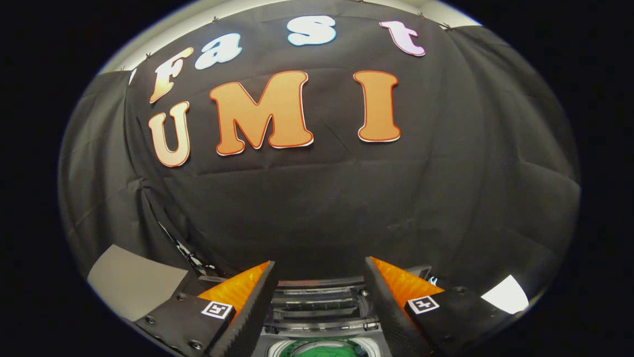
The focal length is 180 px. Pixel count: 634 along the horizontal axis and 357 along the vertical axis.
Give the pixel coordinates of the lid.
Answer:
[317, 300]

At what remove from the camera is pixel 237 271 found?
1005mm

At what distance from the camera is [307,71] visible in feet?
1.854

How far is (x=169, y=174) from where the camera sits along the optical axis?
28.16 inches

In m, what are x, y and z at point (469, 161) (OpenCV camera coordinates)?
(0.728, -0.113, 0.638)

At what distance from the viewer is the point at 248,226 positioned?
807 mm

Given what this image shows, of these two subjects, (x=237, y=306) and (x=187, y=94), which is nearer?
(x=237, y=306)

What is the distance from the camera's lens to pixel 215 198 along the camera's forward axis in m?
0.756

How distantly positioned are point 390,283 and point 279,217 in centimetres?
72.9

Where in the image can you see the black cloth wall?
(320, 206)

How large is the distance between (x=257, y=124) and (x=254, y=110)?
2.50 inches

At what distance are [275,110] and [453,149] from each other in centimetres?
77.5

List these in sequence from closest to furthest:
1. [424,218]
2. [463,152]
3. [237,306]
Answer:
[237,306] → [463,152] → [424,218]

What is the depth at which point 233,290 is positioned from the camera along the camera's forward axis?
0.085 meters

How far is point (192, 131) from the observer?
63.3cm

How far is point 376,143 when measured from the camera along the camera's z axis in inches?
25.92

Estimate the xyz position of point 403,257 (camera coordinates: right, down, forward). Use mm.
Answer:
(497, 510, 856)

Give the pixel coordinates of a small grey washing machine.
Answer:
(320, 323)

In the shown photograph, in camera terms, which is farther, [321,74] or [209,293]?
[321,74]

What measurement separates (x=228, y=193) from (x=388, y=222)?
0.748 m
